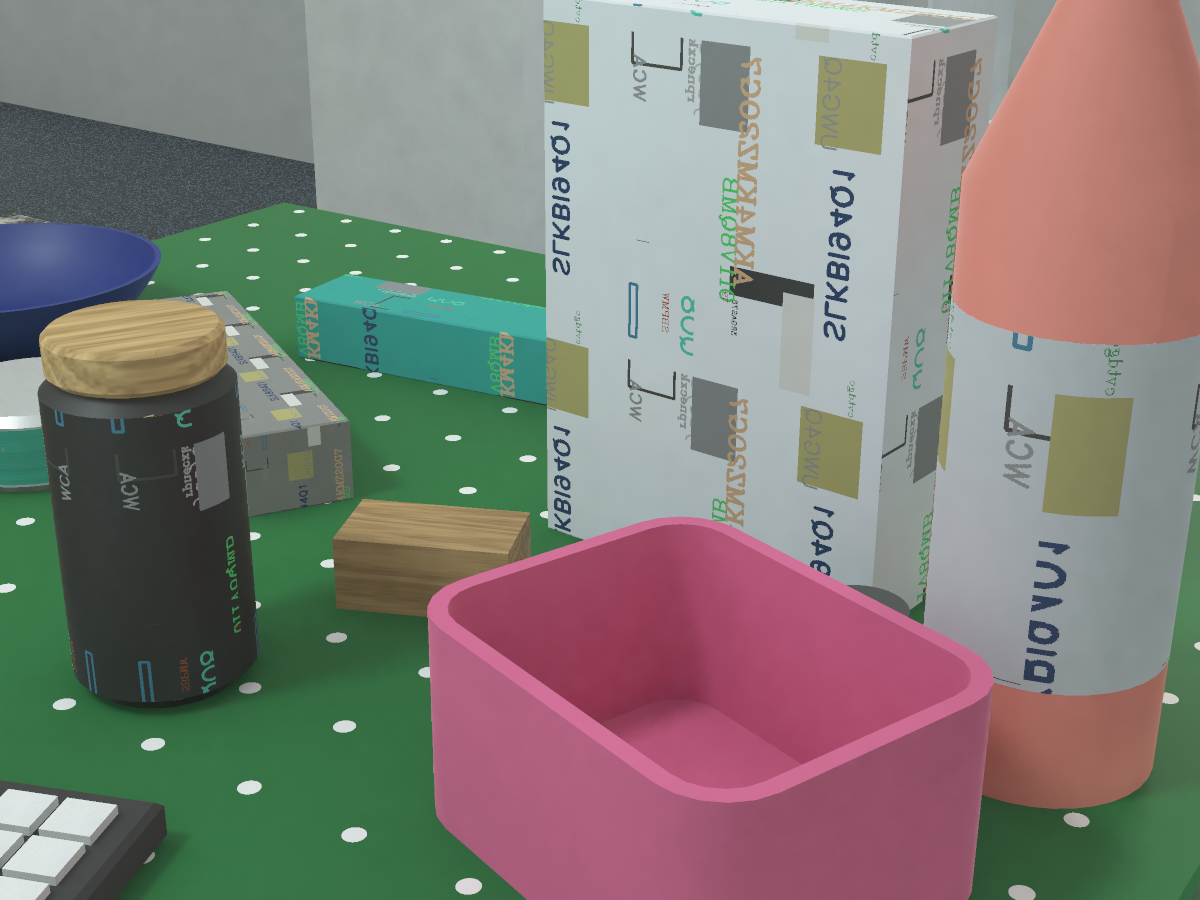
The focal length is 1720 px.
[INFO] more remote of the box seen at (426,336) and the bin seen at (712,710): The box.
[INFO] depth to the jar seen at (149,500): 21.4 in.
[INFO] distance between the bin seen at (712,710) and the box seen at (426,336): 13.6 in.
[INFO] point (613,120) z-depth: 24.6 in.
